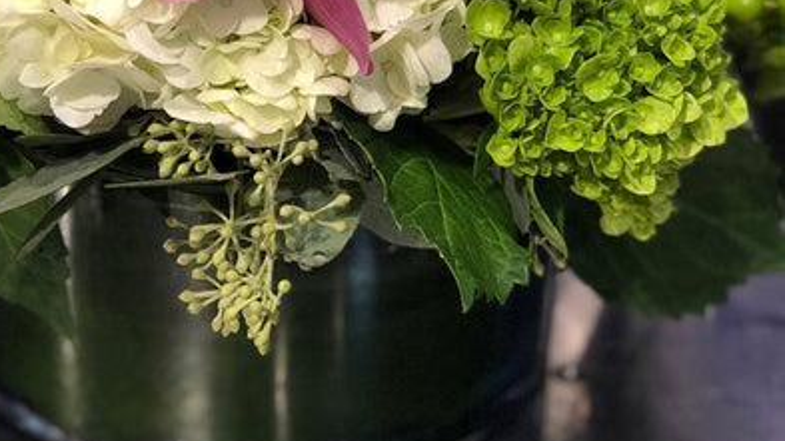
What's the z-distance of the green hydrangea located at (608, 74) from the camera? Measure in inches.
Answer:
20.5in
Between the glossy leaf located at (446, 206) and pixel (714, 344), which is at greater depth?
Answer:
pixel (714, 344)
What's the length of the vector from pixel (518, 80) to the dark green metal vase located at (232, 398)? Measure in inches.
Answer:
5.3in
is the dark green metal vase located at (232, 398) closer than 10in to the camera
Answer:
no
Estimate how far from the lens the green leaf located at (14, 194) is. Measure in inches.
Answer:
21.2in
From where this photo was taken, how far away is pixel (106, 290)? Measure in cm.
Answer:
57.7cm
